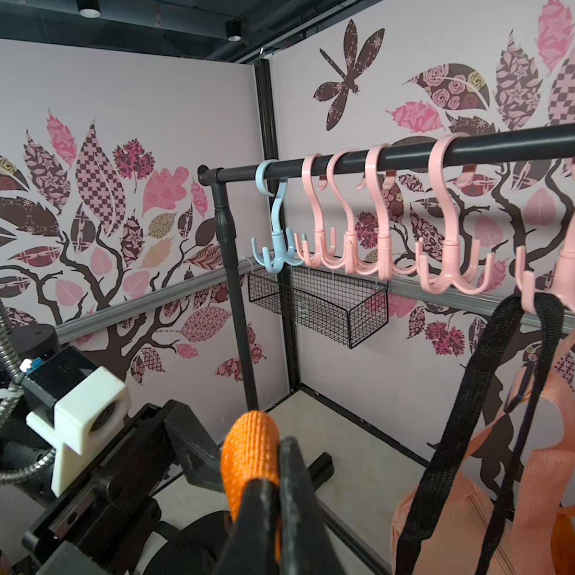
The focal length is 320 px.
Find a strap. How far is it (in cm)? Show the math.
Pixel: (550, 310)
Edges: (499, 543), (552, 295)
Apparent span = √((552 − 499)² + (543 − 295)²) = 254 px
Real span ≈ 17.5 cm
Distance = focal length × real span ÷ apparent span = 320 × 17.5 ÷ 254 = 22.0 cm
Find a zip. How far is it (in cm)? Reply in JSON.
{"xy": [470, 498], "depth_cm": 42.2}
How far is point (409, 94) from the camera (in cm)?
61.9
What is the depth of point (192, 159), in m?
0.79
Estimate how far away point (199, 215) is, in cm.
82.5
